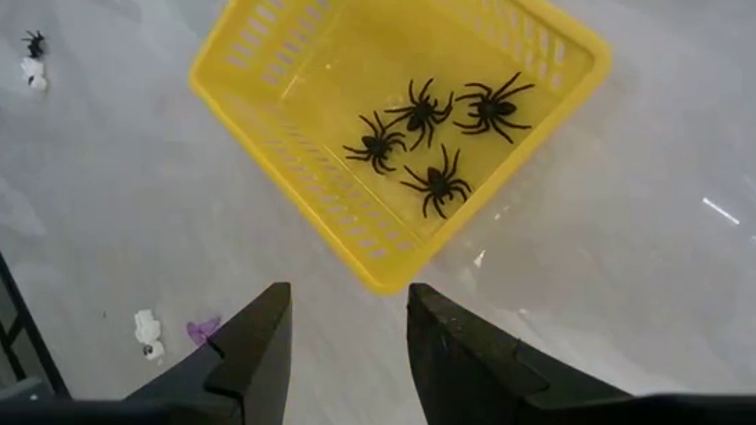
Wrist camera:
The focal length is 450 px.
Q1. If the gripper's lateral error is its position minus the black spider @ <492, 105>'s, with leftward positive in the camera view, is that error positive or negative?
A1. positive

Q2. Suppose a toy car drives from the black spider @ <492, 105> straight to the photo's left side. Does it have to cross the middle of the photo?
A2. yes

